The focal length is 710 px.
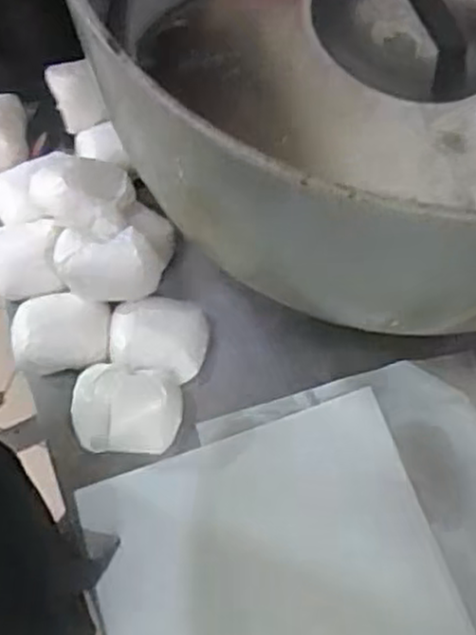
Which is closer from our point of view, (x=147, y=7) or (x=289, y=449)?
(x=289, y=449)

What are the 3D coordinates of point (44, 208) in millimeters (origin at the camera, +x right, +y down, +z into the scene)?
(-175, -100, 640)

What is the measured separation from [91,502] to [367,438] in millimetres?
236

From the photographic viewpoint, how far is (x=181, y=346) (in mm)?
618

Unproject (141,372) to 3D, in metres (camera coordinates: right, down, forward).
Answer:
(-0.081, 0.044, 0.615)

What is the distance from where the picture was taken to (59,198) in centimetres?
63.4

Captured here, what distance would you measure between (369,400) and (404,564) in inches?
5.08

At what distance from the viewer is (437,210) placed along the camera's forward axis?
0.303 m

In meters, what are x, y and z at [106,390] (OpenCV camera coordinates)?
(-0.105, 0.056, 0.591)

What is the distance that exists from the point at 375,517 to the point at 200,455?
15.3cm

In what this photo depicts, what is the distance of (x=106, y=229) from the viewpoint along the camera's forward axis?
24.52 inches

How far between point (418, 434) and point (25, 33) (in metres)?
0.506

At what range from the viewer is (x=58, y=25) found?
0.619 metres

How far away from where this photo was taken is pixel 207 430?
2.103 ft

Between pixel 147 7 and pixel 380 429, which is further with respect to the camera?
pixel 147 7

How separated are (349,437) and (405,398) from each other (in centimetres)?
6.2

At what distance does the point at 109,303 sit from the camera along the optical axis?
2.072ft

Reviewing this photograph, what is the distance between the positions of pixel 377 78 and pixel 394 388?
0.926ft

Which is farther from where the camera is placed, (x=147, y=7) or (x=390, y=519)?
(x=147, y=7)

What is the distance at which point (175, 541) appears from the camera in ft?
2.027

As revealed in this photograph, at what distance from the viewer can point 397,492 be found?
607 mm
